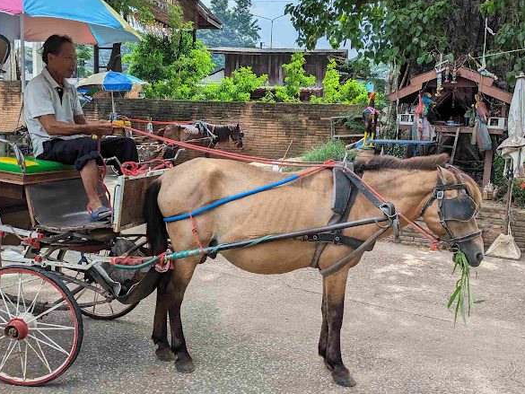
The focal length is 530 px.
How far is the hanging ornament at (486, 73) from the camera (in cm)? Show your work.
Edges: (480, 67), (496, 80)
Actual span ≈ 33.7 cm
Span in pixels = sqrt((496 - 480)^2 + (80 - 67)^2) = 21 px
Distance from the camera = focal length * actual span / span in pixels = 530 * 33.7 / 21 = 850.5 cm
